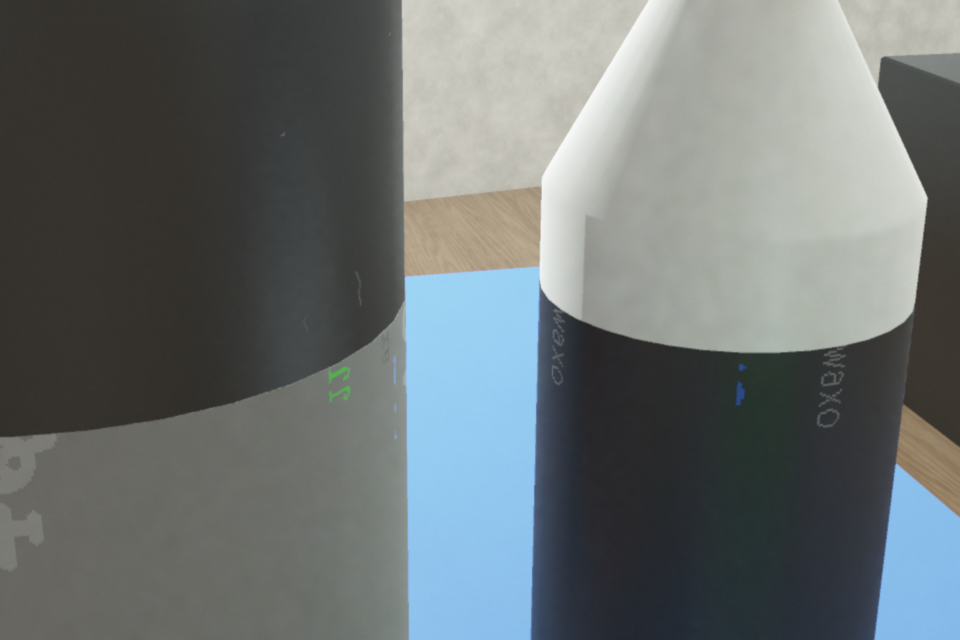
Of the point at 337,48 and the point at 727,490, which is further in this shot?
the point at 727,490

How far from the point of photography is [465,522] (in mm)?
426

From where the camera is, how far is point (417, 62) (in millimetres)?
3316

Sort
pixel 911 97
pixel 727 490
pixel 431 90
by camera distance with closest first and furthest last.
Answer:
pixel 727 490 → pixel 911 97 → pixel 431 90

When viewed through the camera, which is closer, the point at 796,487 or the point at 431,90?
the point at 796,487

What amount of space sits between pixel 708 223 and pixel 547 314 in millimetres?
41

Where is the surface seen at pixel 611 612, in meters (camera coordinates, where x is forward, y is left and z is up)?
(0.267, -0.024, -0.053)

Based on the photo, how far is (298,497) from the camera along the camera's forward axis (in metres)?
0.14

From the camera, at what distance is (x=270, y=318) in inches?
5.38

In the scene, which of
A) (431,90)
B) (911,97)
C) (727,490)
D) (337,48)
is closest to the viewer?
(337,48)

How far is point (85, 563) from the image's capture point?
0.14 metres

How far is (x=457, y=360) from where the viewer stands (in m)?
0.54

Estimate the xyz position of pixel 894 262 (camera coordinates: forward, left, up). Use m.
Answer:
(0.246, -0.069, 0.010)

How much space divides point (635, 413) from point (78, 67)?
149 mm

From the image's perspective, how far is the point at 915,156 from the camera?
2.25 metres

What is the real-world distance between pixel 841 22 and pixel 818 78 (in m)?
0.01

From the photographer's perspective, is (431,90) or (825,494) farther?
(431,90)

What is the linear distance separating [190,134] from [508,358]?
421mm

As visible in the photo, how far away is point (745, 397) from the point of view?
0.802 feet

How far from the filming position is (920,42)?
12.708 ft

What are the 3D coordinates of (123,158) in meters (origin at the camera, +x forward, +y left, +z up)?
(0.124, 0.030, 0.014)
